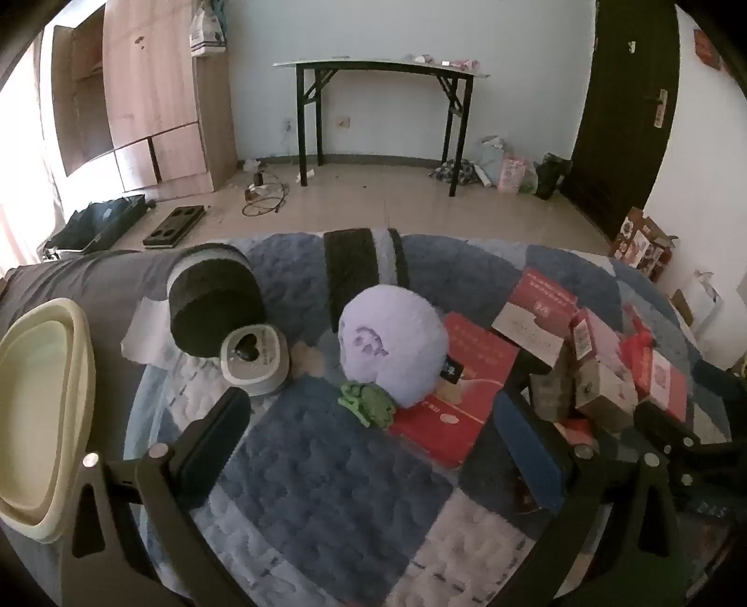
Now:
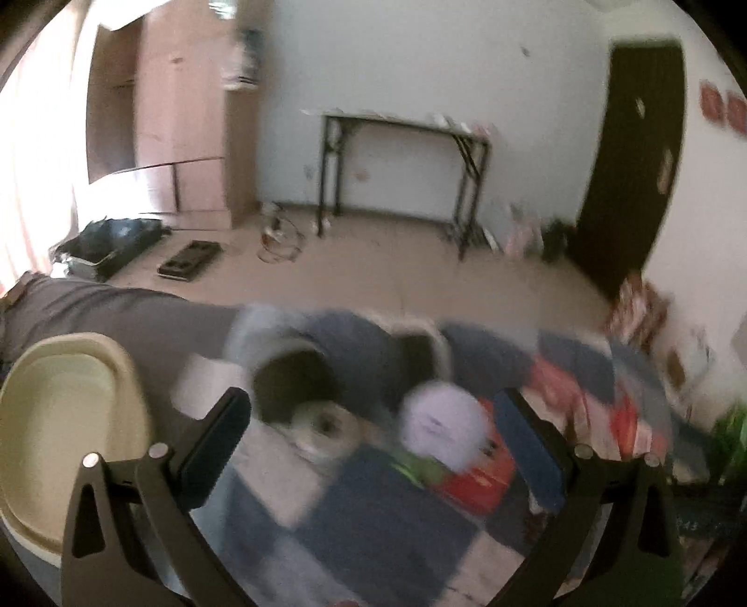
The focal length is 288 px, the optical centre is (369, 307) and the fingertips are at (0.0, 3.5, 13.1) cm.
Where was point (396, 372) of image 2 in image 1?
[341, 287]
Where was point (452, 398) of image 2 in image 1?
[395, 304]
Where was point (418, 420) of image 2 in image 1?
[350, 334]
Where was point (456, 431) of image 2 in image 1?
[400, 346]
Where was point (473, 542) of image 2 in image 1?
[443, 503]
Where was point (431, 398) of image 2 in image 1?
[366, 303]
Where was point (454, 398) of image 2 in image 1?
[398, 303]
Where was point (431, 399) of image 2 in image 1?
[367, 305]
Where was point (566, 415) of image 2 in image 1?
[564, 341]
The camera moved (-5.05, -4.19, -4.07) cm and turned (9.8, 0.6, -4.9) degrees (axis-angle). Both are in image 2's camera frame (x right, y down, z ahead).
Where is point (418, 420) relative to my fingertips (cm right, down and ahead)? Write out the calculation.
Match in image 1: (350, 334)
Lens distortion: small
Corrected for the turn = (350, 334) rotated by (-9.8, -0.6, 4.9) degrees = (342, 383)
Shift in x = 342 - 418 = -76 px
Pixels from centre = 342 - 369 = -27 px
Depth = (focal length * move right - pixels from centre * move ahead) / shift = (288 * (-5.05) - (-27) * (-4.07)) / (-76) = (-1454.4 - 109.89) / (-76) = -1564.29 / (-76) = 20.6 cm
Right of the camera: about 3.7 cm
Down from the camera: about 8.7 cm
Offset = (right, down, depth) - fingertips = (3.7, 8.7, 20.6) - (0.0, 3.5, 13.1) = (3.7, 5.2, 7.5) cm
If I closed now, would that point be between the fingertips? no
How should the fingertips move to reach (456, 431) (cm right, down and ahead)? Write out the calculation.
Match in image 1: (400, 346)
Lens distortion: too large to triangulate
Depth: about 18.4 cm
Right of the camera: about 6.2 cm
Down from the camera: about 8.8 cm
Offset = (right, down, depth) - fingertips = (6.2, 8.8, 18.4) - (0.0, 3.5, 13.1) = (6.2, 5.3, 5.3) cm
If I closed now, would that point be between the fingertips? no
